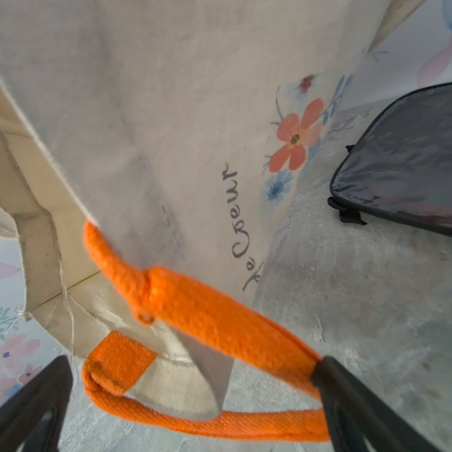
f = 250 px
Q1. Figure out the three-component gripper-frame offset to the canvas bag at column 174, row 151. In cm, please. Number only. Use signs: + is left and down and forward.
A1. 1.1, -6.8, 3.6

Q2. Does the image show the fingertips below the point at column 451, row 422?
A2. no

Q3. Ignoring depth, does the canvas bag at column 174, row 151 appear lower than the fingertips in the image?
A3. no

